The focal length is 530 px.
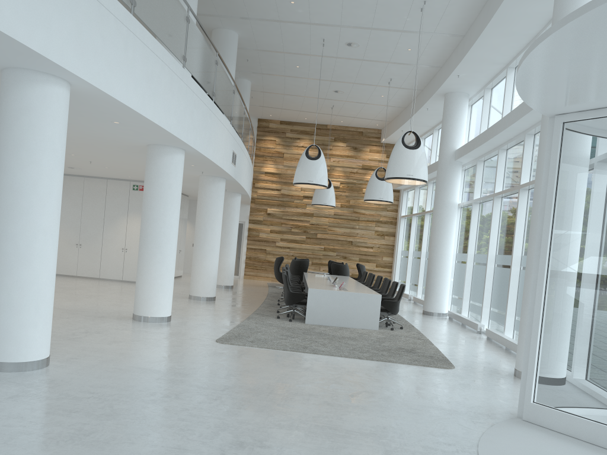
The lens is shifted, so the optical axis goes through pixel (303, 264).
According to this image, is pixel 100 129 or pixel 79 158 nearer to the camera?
pixel 100 129

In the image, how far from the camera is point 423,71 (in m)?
14.5

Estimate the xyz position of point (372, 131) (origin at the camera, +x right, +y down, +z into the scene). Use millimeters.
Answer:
(2851, -5480, 21700)

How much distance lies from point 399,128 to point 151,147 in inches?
472

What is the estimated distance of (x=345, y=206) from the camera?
21.8 meters

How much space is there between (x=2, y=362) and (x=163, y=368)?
1.65 meters

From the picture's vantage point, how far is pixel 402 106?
18.1 m

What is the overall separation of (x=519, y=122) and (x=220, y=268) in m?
10.1

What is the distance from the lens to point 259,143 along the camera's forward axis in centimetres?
2184

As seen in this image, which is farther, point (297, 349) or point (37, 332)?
point (297, 349)

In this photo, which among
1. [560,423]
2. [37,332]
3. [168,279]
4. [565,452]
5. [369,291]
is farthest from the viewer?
[369,291]

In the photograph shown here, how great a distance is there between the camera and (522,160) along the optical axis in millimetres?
10486

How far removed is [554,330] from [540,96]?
225 centimetres

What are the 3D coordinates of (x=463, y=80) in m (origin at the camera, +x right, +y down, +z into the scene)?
(4.06, -4.66, 13.37)

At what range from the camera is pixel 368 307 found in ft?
35.1

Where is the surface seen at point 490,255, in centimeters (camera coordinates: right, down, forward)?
(430, -20, 1210)

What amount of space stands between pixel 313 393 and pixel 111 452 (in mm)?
2451

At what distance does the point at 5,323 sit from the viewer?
5388 millimetres

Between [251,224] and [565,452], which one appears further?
[251,224]

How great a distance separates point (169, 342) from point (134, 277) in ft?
28.9

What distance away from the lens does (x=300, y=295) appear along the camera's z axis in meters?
10.8

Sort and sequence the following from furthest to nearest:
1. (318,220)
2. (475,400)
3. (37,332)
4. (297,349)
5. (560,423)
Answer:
(318,220) → (297,349) → (475,400) → (37,332) → (560,423)

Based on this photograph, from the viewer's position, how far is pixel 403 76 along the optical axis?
15045 millimetres
